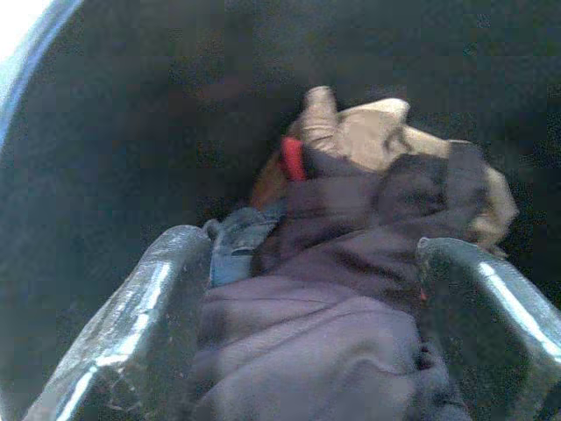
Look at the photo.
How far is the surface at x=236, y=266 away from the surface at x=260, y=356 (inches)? 7.2 in.
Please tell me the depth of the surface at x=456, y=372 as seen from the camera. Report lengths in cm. 8.1 cm.
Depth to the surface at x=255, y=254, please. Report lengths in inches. 11.5 in.
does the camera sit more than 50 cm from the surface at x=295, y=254 No.
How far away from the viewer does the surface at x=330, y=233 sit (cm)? 26.4 cm.
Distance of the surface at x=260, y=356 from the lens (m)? 0.117 m.
